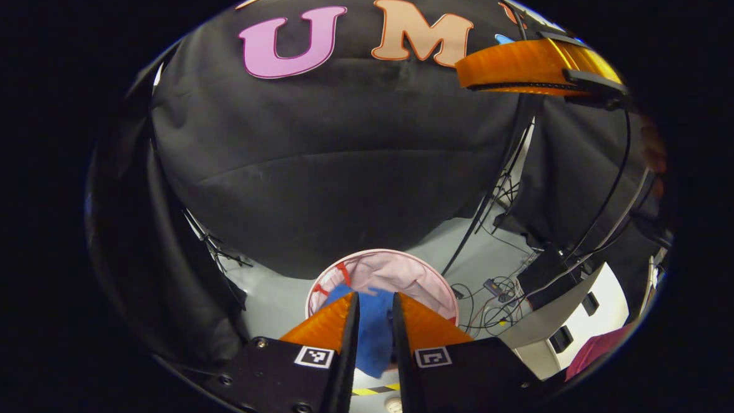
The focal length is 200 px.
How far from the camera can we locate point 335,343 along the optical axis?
7.5cm

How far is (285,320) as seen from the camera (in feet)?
2.687

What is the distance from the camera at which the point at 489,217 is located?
106.2cm

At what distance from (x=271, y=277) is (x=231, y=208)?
65.9 centimetres

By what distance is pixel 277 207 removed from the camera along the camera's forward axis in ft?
1.778

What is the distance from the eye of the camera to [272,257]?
76.1 cm

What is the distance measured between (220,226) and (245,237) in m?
0.107

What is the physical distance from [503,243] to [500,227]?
0.110 m

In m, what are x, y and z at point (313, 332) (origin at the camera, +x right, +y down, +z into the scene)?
(-0.030, 0.076, 0.085)

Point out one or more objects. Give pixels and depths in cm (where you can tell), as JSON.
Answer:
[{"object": "laundry hamper", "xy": [443, 292]}, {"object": "light grey floor", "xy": [272, 298], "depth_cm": 89.3}]

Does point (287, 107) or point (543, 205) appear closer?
point (287, 107)

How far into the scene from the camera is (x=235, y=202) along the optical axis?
1.613ft

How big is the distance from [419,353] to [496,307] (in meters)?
1.087

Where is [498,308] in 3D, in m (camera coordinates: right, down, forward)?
(0.687, 0.600, 0.743)

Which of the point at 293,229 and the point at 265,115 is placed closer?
the point at 265,115

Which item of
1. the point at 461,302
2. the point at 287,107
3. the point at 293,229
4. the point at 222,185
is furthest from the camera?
the point at 461,302

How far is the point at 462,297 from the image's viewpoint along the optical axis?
2.647ft

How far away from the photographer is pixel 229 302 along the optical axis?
700 mm
